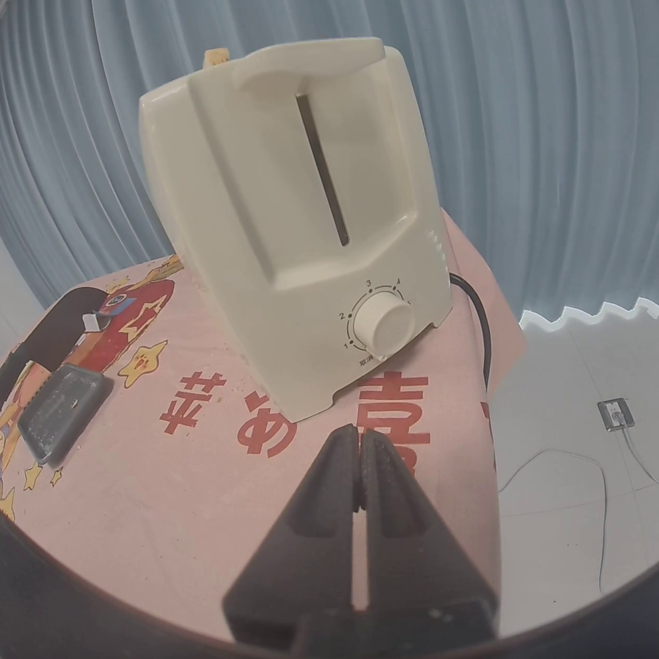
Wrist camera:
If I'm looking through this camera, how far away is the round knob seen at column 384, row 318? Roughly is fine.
Its depth is about 12 cm.
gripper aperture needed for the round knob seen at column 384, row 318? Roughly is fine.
Probably around 3 cm.
